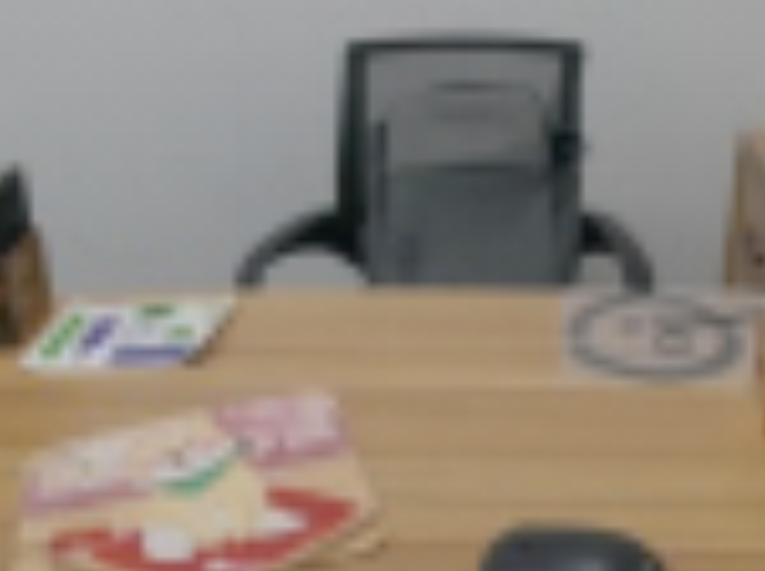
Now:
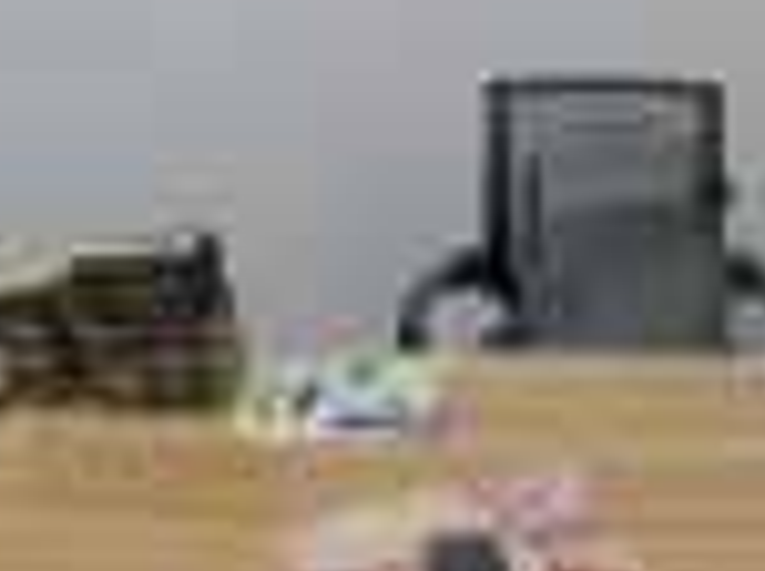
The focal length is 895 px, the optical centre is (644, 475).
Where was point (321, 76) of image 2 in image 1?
[199, 45]
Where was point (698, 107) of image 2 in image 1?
[557, 65]
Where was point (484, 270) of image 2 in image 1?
[334, 229]
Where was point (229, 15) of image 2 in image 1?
out of view
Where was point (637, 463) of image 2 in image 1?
[396, 391]
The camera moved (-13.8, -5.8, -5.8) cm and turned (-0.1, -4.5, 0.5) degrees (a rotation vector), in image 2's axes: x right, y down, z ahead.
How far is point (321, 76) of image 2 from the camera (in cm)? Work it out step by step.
Same point in image 1: (199, 45)
Lens distortion: too large to triangulate
Estimated depth ~ 172.8 cm
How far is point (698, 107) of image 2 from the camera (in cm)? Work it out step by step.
Same point in image 1: (557, 65)
Lens distortion: too large to triangulate
Estimated depth ~ 148.5 cm
